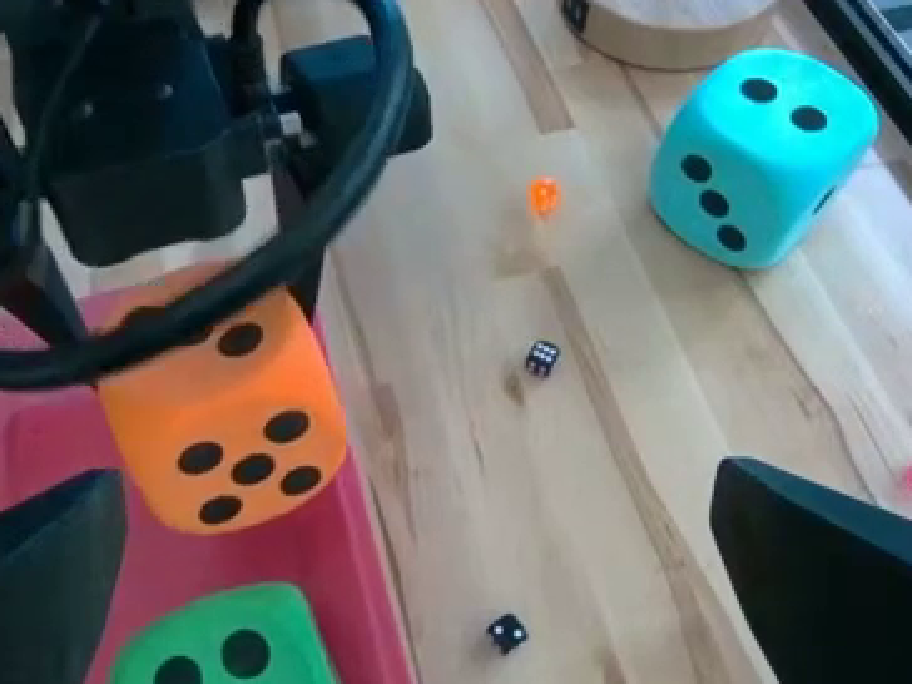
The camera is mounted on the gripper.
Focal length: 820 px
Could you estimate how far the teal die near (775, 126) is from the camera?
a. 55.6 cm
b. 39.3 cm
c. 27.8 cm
b
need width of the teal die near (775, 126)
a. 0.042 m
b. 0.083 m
b
